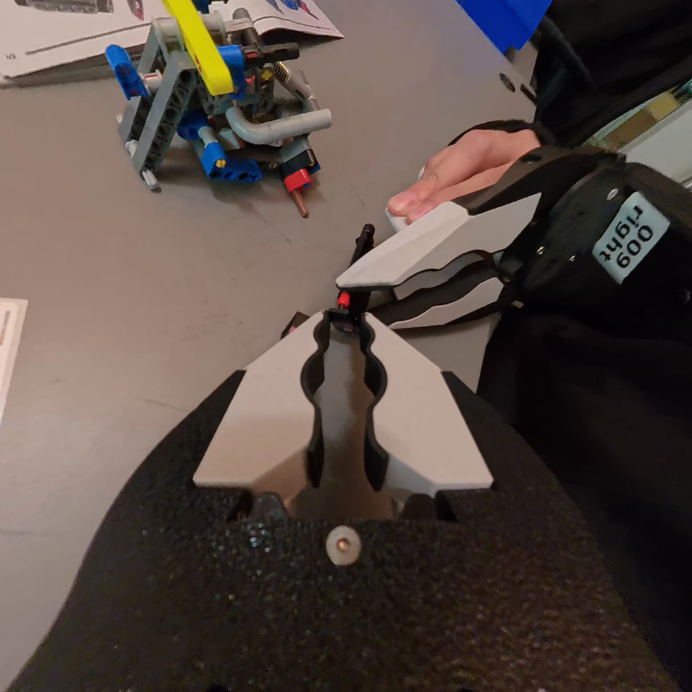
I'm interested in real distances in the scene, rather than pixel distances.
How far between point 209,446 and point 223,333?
77 mm

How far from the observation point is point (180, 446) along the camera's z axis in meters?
0.071

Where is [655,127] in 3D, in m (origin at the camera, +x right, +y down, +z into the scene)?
(2.923, -2.067, 2.746)

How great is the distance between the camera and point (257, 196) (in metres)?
0.170

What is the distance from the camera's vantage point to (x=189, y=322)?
132 mm

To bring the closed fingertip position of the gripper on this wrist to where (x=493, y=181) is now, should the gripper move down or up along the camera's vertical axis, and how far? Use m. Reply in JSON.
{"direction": "up", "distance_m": 0.069}

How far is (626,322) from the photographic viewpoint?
242mm

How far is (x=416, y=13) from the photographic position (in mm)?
361

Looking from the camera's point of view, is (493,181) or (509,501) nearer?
(509,501)

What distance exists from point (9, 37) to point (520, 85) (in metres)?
0.601

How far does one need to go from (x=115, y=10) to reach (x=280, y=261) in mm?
147

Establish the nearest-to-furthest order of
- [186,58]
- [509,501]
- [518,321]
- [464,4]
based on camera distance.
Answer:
[509,501]
[186,58]
[518,321]
[464,4]

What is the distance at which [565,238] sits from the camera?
161mm

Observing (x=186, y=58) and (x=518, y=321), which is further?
(x=518, y=321)

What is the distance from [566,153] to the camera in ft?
0.415

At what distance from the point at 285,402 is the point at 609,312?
1.010 feet

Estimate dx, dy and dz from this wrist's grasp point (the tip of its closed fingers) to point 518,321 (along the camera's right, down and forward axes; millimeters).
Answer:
(169, -10, 132)

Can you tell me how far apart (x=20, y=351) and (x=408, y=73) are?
39.2 centimetres

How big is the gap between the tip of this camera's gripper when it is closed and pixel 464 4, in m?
0.721

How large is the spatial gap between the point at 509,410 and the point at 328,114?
0.728 ft

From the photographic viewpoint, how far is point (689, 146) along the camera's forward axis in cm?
263.8

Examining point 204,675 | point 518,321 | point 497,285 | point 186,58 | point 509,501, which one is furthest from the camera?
point 518,321

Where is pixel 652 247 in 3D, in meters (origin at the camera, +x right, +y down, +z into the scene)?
(0.153, -0.049, 0.145)

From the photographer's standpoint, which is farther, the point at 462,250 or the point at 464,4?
the point at 464,4

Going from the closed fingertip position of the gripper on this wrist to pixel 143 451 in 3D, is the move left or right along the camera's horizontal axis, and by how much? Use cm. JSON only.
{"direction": "left", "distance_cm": 7.7}

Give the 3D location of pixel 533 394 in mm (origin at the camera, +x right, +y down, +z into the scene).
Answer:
(141, 37, 218)

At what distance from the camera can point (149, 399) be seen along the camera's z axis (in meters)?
0.116
